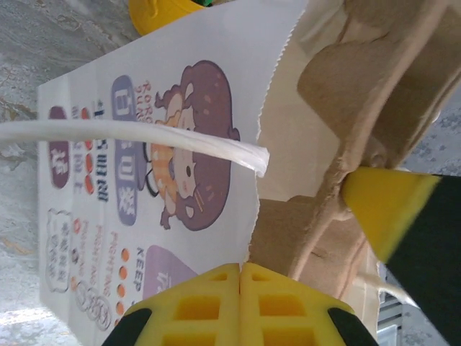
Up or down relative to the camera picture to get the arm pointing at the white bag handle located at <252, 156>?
Up.
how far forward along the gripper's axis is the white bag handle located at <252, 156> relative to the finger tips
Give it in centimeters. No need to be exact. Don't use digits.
Two centimetres.
